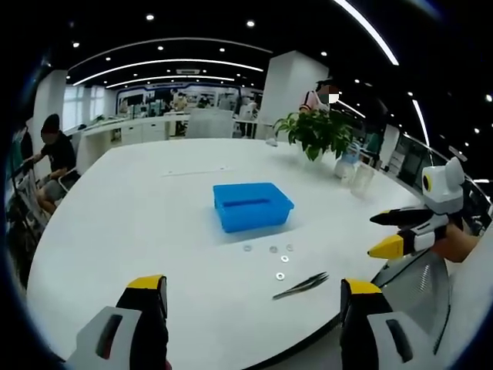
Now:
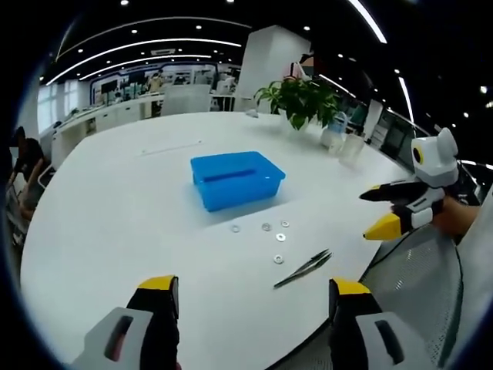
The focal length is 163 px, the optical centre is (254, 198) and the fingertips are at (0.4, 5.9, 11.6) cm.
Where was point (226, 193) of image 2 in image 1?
[242, 218]
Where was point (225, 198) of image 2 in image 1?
[241, 222]
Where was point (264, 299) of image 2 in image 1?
[264, 307]
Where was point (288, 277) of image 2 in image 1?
[286, 291]
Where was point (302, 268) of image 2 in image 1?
[300, 285]
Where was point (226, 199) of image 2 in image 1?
[242, 223]
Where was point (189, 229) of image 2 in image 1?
[207, 245]
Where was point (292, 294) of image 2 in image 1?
[289, 306]
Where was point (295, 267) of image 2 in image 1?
[294, 283]
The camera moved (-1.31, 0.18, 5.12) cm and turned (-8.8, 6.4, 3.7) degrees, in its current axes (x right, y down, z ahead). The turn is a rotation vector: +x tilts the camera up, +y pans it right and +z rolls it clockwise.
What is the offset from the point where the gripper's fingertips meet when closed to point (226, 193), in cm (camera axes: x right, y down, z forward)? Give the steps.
Same point in image 1: (242, 218)
Lens distortion: small
With the camera's turn undone = (242, 218) rotated by (8.8, -6.4, -3.7) degrees = (224, 194)
Disparity in x = 224 - 226 = -2 px, too small to triangulate
Depth ≈ 27.7 cm
Right of the camera = (x - centre x) × depth / focal length = (226 - 254) × 27.7 / 163 = -4.8 cm
Down from the camera = (y - centre y) × depth / focal length = (193 - 198) × 27.7 / 163 = -0.8 cm
From the fingertips = (right, down, depth) - fingertips = (-4.8, -0.8, 27.7) - (0.4, 5.9, 11.6) = (-5.2, -6.7, 16.1) cm
Would the fingertips close on that exact spot? no
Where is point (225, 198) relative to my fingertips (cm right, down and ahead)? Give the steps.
Same point in image 1: (241, 222)
Lens distortion: small
With the camera's turn undone = (241, 222) rotated by (8.8, -6.4, -3.7) degrees = (223, 198)
Disparity in x = 223 - 225 = -2 px, too small to triangulate
Depth ≈ 28.2 cm
Right of the camera = (x - centre x) × depth / focal length = (225 - 254) × 28.2 / 163 = -5.0 cm
Down from the camera = (y - centre y) × depth / focal length = (198 - 198) × 28.2 / 163 = 0.0 cm
From the fingertips = (right, down, depth) - fingertips = (-5.0, 0.0, 28.2) - (0.4, 5.9, 11.6) = (-5.4, -5.9, 16.6) cm
Would the fingertips close on that exact spot? no
